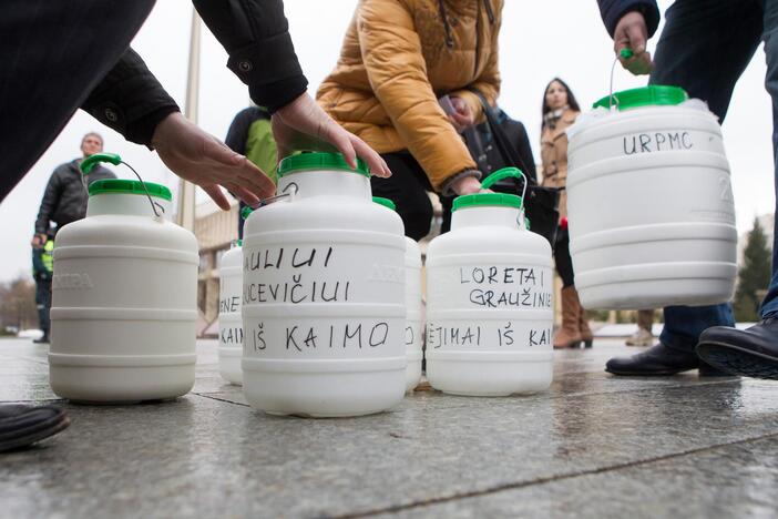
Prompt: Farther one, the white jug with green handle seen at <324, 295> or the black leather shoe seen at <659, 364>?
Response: The black leather shoe

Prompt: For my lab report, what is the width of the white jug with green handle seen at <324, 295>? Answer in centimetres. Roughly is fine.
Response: 20 centimetres

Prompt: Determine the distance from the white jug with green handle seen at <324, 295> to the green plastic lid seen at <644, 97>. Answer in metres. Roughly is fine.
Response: 0.65 metres

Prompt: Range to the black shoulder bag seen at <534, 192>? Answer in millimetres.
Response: 1901 millimetres

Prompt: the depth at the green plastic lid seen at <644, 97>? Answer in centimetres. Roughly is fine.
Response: 159 centimetres

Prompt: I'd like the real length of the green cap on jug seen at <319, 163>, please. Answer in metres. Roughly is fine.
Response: 0.11 metres

